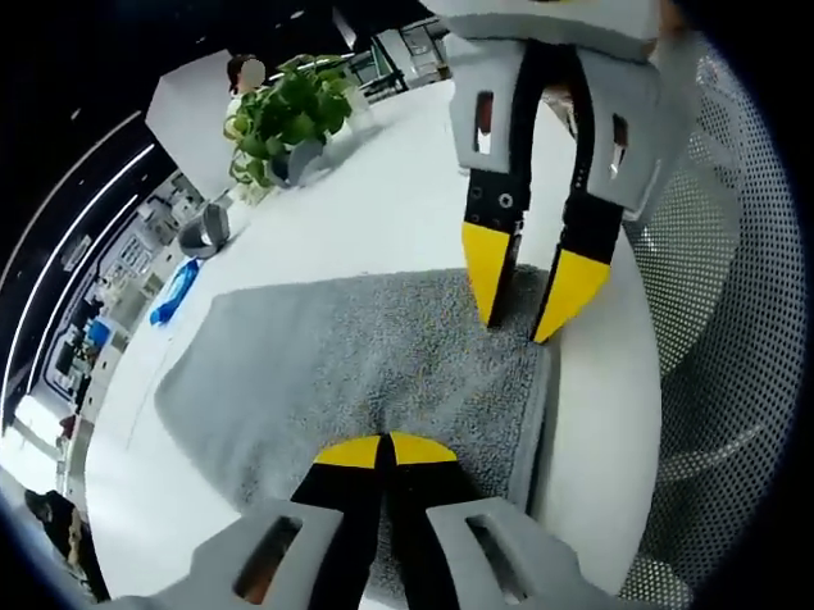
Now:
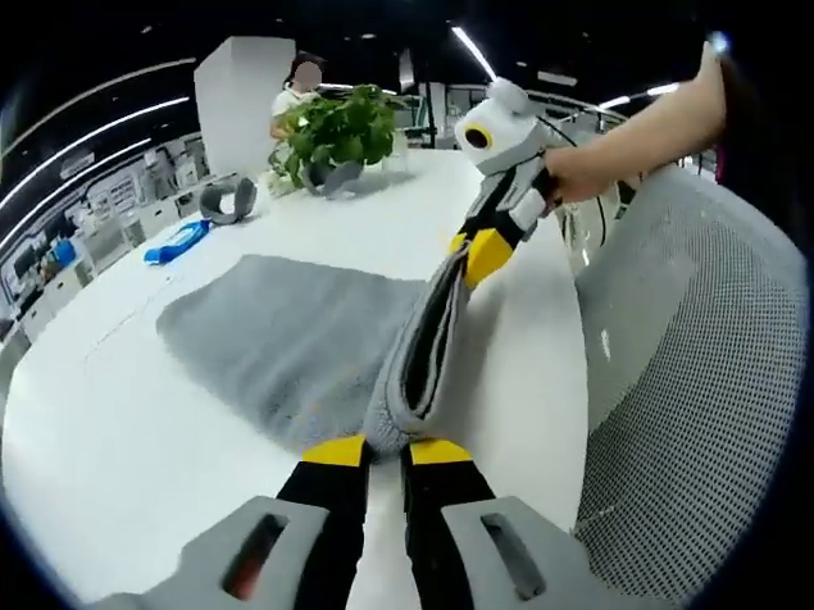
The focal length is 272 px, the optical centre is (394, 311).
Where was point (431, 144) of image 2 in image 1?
[404, 87]
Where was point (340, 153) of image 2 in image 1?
[292, 136]
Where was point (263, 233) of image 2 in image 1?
[239, 256]
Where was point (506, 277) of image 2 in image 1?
hidden
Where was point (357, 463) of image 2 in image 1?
on the gripper
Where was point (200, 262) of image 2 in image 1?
[190, 311]
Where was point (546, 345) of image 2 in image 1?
[592, 330]
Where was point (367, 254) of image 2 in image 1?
[332, 246]
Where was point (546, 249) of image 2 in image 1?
[559, 161]
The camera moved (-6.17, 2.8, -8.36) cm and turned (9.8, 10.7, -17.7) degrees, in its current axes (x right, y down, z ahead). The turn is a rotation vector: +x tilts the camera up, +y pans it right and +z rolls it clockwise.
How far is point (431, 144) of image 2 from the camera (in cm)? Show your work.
Same point in image 1: (404, 87)
Lens distortion: too large to triangulate
Depth by eye ≈ 185.9 cm
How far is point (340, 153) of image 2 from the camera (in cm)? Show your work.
Same point in image 1: (292, 136)
Lens distortion: too large to triangulate
Depth by eye ≈ 57.7 cm
